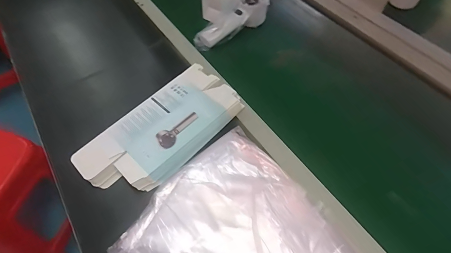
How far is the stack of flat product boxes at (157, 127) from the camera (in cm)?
47.5
